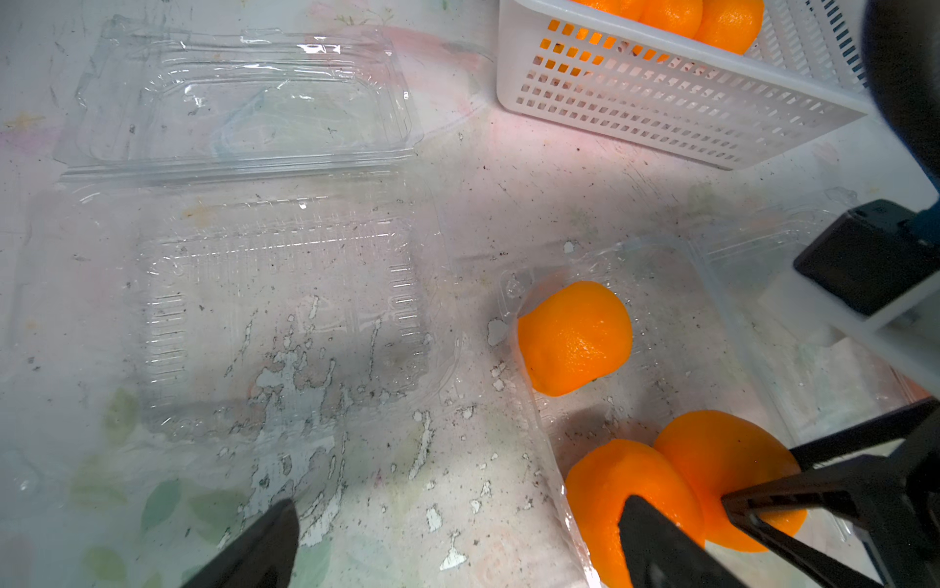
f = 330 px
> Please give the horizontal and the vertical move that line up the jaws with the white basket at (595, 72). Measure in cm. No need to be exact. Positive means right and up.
(11, 13)
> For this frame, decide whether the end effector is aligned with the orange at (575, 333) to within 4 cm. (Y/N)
N.
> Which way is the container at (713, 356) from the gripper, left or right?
right
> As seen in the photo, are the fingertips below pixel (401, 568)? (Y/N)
N.
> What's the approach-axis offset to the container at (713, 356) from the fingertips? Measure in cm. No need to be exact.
17
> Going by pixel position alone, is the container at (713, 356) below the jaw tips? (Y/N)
N.
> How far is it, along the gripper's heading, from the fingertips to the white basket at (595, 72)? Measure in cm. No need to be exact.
26
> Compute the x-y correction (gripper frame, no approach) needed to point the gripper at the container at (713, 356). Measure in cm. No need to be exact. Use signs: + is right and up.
(22, -7)
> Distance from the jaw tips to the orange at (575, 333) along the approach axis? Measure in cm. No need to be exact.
10
